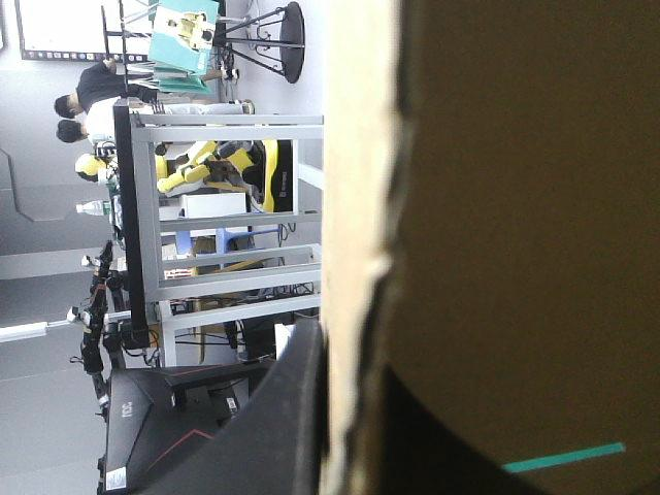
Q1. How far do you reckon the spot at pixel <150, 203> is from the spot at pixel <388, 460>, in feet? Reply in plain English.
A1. It's about 6.1ft.

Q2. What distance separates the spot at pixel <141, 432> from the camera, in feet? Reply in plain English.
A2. Around 4.9ft.

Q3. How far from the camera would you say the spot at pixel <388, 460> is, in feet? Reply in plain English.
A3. It's roughly 0.2ft from the lens.

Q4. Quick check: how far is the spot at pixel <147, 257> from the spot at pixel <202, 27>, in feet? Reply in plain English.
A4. My estimate is 6.1ft.

